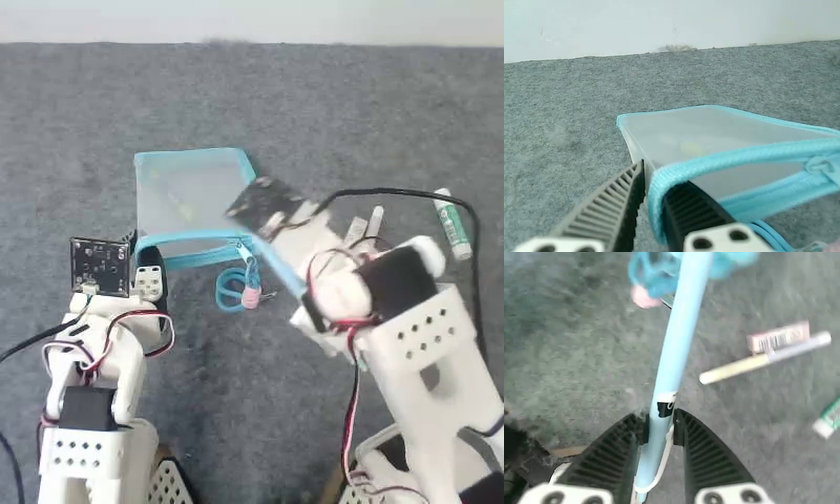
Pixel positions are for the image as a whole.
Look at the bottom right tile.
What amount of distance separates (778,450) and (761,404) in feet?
0.21

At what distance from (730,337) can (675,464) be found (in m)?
0.15

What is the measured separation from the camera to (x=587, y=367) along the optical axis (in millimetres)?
235

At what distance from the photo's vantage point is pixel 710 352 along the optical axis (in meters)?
0.24

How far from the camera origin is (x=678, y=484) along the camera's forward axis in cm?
27.5

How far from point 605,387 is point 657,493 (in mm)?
136

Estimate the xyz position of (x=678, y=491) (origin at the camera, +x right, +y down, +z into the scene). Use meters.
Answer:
(0.001, 0.132, 0.277)

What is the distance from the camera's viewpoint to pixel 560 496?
7.1 cm

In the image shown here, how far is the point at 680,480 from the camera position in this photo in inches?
10.79

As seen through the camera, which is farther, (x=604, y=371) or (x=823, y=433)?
(x=823, y=433)

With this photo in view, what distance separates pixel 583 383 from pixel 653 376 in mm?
71

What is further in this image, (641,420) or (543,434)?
(543,434)

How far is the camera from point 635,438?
108 millimetres

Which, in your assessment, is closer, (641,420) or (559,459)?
(641,420)

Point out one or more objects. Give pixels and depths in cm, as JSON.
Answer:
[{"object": "pen", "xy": [682, 331], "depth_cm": 10.2}, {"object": "green-and-white tube", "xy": [829, 420], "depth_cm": 26.4}, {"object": "pink eraser", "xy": [779, 336], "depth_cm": 23.6}, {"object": "white marker", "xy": [764, 359], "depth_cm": 24.6}]

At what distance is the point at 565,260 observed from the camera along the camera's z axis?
210 millimetres

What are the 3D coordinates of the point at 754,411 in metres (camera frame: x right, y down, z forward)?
(0.087, 0.038, 0.266)

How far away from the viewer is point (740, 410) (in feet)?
0.87
